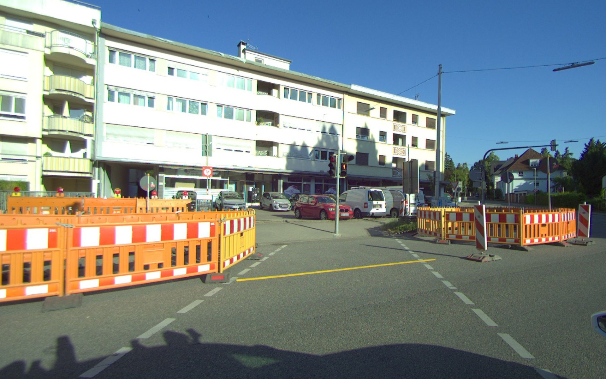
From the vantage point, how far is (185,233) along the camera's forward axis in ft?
17.3

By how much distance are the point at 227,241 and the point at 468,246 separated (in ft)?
23.9

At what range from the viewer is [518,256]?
24.9 ft

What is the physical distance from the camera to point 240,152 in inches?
1114

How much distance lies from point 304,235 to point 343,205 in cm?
567

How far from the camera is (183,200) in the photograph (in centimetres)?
1360

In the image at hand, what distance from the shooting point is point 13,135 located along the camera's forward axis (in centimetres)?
2105

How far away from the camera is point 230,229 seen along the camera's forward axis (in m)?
6.02

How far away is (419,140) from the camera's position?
133ft

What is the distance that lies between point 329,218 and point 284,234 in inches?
206

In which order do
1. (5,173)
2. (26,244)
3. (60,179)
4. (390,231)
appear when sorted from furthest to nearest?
1. (60,179)
2. (5,173)
3. (390,231)
4. (26,244)

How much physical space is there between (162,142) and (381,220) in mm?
18560

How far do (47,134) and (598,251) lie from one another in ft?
96.8

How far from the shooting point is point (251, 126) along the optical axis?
28.9 meters

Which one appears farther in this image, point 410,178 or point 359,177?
point 359,177

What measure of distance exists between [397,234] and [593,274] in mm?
6479

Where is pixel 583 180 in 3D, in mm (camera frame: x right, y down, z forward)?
(58719, -2282, 65556)

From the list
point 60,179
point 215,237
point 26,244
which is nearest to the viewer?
point 26,244

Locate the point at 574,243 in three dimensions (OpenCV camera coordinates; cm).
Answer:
(836, 155, 966)

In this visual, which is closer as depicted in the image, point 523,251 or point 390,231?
point 523,251

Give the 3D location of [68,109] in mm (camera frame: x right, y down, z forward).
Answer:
(-17429, -5825, 22850)

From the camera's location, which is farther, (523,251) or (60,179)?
(60,179)

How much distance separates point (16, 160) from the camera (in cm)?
2104
